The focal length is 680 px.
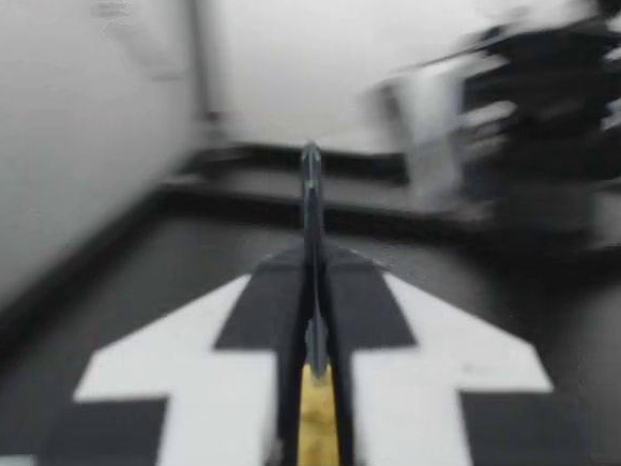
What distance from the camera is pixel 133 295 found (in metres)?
0.590

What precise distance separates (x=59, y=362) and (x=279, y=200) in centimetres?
30.3

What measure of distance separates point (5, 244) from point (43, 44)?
176 millimetres

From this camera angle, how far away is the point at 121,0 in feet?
2.334

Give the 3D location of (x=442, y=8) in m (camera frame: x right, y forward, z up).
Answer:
(0.176, 0.903, 0.300)

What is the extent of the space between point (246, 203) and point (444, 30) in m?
0.391

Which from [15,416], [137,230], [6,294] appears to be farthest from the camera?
[137,230]

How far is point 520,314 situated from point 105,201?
422mm

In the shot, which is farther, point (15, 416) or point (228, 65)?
point (228, 65)

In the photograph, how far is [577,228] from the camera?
25.67 inches

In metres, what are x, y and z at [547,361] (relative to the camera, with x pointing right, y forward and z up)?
(0.174, 0.499, -0.095)

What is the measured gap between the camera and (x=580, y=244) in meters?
0.635

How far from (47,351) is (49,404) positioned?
0.063 m

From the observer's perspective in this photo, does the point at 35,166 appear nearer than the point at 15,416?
No

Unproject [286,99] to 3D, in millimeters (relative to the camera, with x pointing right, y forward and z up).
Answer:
(-33, 944, 185)

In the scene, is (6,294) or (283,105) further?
(283,105)

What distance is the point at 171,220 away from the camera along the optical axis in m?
0.721

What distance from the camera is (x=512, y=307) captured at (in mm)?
564

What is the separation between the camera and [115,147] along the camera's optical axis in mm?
718

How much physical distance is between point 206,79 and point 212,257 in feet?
1.082

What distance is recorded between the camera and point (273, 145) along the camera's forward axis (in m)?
0.892

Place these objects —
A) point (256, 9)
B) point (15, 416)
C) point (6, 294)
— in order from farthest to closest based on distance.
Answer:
point (256, 9)
point (6, 294)
point (15, 416)

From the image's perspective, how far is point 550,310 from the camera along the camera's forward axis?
55.9 centimetres
